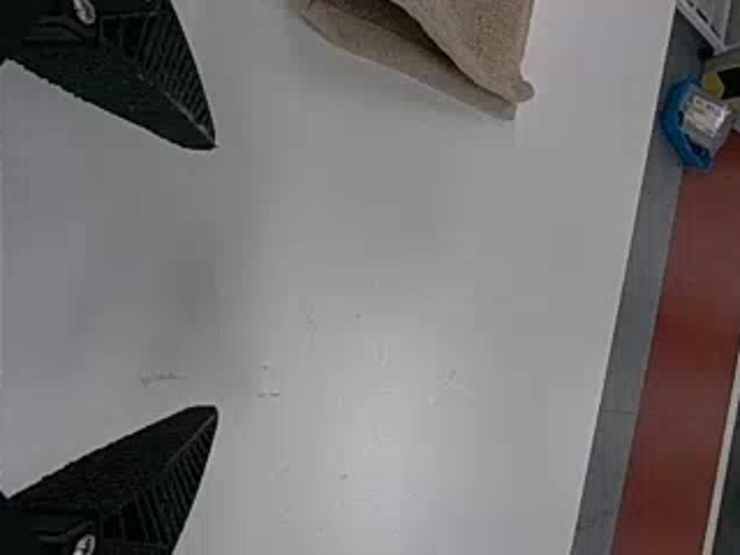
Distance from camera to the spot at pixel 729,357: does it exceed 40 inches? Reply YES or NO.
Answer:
YES
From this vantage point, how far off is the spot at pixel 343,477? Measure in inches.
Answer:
10.6
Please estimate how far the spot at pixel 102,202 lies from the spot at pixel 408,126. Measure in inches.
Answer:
6.0
